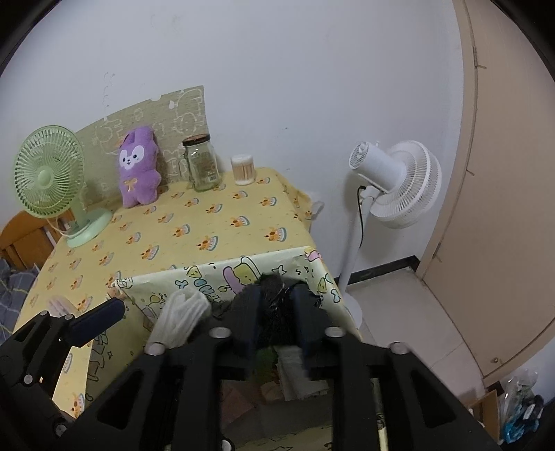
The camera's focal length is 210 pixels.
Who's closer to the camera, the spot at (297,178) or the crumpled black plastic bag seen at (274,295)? crumpled black plastic bag seen at (274,295)
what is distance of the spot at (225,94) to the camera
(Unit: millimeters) 484
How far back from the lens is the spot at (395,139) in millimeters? 649
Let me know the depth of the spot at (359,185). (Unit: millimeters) 748
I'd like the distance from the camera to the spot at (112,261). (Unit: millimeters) 331
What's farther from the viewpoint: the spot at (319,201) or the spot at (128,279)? spot at (319,201)
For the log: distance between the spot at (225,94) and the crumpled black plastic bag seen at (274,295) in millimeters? 575
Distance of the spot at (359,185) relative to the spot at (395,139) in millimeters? 238
